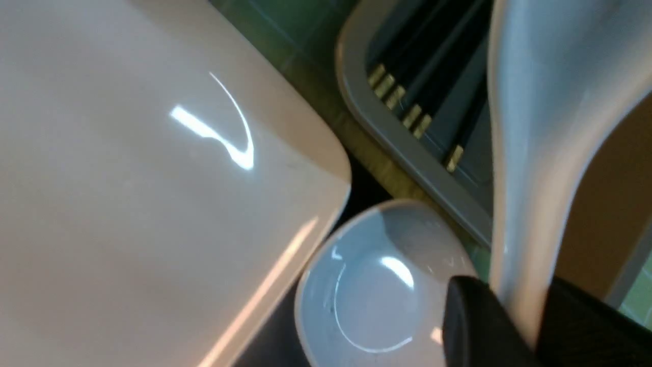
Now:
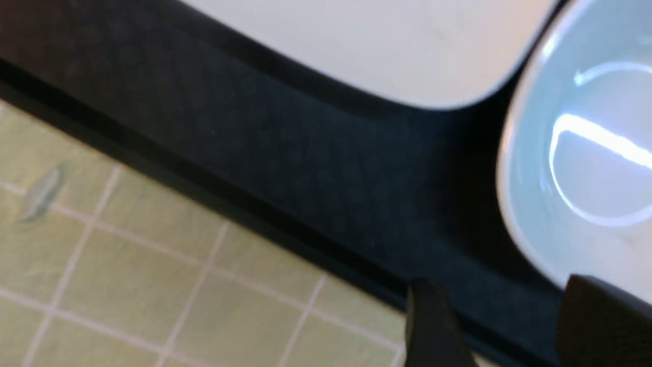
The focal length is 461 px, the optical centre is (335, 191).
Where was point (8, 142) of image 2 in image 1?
out of view
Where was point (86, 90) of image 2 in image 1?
out of view
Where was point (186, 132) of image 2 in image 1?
out of view
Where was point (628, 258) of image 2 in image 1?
out of view
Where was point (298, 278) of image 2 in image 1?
out of view
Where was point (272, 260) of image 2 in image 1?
out of view
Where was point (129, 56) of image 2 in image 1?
out of view
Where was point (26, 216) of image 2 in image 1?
out of view
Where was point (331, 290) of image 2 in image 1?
out of view
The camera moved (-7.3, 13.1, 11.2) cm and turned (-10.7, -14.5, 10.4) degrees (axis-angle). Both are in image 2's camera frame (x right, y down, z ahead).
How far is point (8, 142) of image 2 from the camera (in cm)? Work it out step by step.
Match in image 1: out of view, so can't triangulate
Estimated depth ≈ 18.2 cm
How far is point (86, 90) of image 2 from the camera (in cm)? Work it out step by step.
Match in image 1: out of view, so can't triangulate
Estimated depth ≈ 18.1 cm
